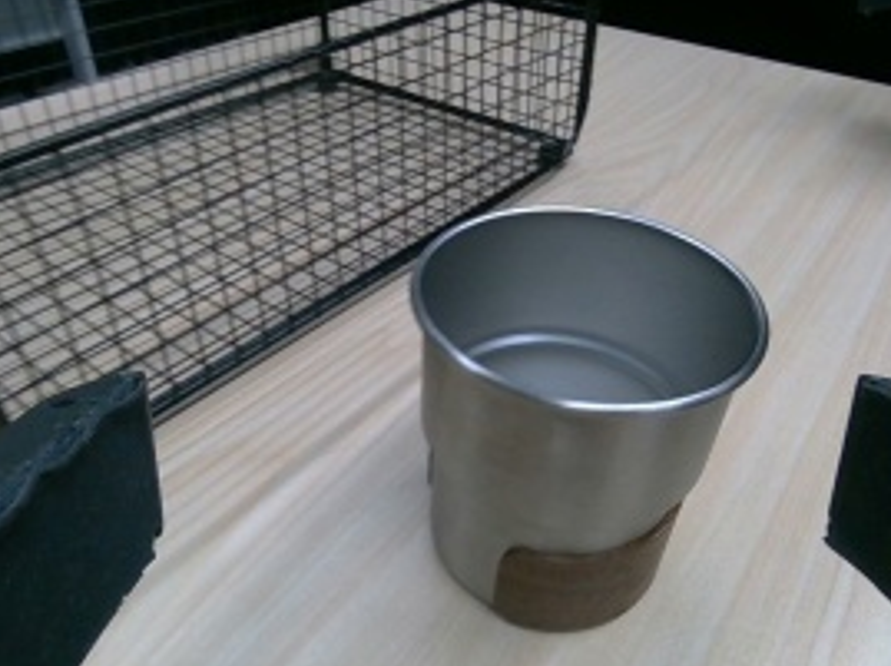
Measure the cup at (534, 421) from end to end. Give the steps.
Actual size: about 10.7 cm
Edge pixels: (454, 581), (635, 220)
Size in the image = sqrt((635 - 454)^2 + (581 - 220)^2) = 404 px
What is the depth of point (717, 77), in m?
0.536
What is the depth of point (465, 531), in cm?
17.7
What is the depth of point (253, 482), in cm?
22.3
